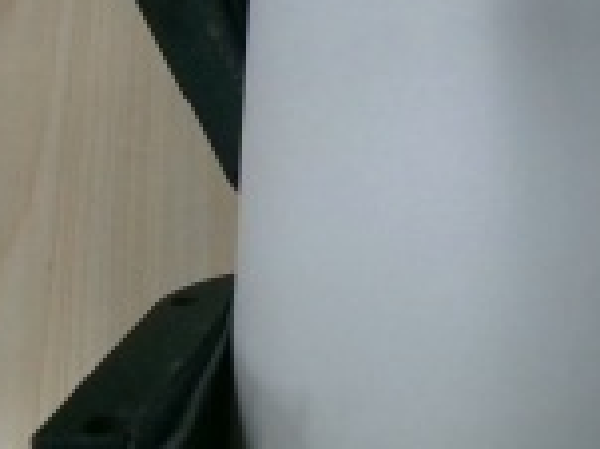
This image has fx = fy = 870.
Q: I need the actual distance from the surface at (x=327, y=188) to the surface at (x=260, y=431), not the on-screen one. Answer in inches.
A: 0.8 inches
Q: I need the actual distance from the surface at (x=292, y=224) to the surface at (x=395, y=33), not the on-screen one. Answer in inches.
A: 0.7 inches
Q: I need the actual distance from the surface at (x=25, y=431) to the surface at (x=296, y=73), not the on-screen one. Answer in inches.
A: 6.3 inches
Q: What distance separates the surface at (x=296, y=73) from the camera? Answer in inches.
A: 3.1 inches
